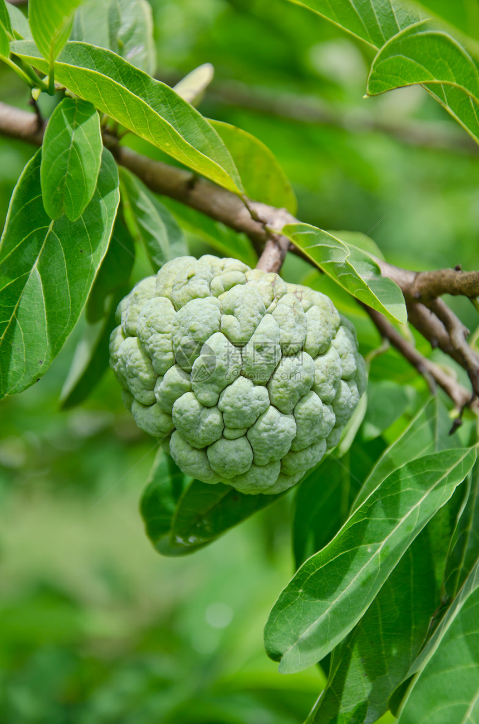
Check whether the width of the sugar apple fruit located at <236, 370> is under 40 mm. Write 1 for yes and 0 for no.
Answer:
0
